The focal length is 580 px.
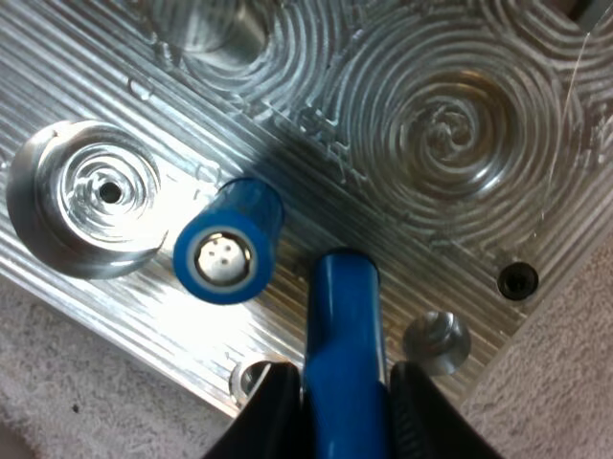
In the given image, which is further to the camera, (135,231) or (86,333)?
(86,333)

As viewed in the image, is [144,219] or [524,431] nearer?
[144,219]

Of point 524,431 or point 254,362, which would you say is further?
point 524,431

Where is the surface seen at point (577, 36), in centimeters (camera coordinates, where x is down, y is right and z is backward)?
(-4.9, 6.4, -14.3)

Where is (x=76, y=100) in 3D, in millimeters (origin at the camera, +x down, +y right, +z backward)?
(-34, -58, -145)

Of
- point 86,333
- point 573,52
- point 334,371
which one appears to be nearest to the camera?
point 334,371

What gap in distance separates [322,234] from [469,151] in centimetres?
4.3

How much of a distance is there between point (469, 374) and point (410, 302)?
0.092ft

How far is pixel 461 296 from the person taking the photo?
0.516 ft

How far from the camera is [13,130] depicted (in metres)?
0.146

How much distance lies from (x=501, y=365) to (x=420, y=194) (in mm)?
107

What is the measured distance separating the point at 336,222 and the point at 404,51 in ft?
0.149

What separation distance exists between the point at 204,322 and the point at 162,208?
0.033m

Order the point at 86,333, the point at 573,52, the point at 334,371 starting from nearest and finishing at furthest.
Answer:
1. the point at 334,371
2. the point at 573,52
3. the point at 86,333

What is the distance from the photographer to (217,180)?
0.149 meters

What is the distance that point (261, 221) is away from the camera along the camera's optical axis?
0.111 metres

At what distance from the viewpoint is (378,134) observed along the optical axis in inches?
5.79

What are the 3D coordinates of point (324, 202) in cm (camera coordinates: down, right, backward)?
(-0.9, 0.3, -15.1)

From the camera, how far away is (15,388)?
224 millimetres

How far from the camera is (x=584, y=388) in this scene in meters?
0.229

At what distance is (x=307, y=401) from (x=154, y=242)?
68 millimetres

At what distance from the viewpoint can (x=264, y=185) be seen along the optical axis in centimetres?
14.6

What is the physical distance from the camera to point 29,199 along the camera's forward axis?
0.497 feet
